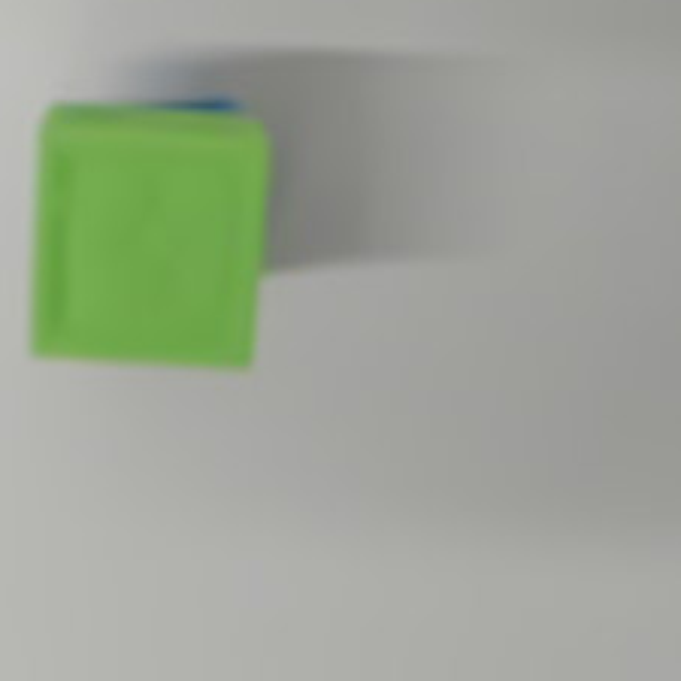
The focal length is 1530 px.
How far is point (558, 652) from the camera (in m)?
0.501
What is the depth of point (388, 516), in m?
0.488
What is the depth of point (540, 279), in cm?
46.6
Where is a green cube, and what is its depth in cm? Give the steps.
Location: (149, 189)
Opposite edges: (39, 228), (265, 241)
Size in the image = √((265 - 39)² + (241 - 228)²) = 226 px
Actual size ≈ 5.3 cm
Distance = focal length · actual size / size in the image = 1530 · 5.3 / 226 = 35.9 cm
